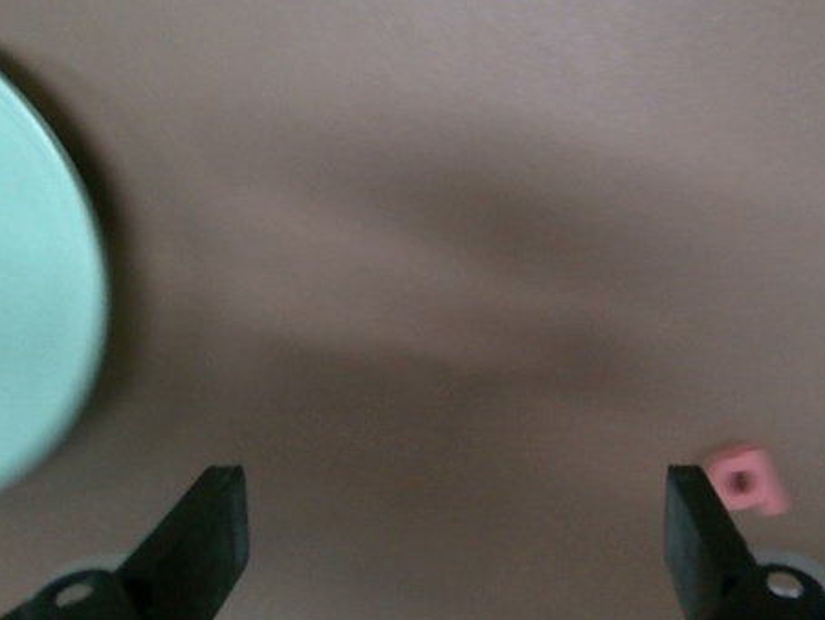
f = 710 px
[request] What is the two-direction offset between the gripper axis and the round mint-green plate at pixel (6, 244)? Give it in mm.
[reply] 183 millimeters left, then 40 millimeters up
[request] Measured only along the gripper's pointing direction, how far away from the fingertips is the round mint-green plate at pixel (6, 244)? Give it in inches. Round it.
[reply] ~4 inches
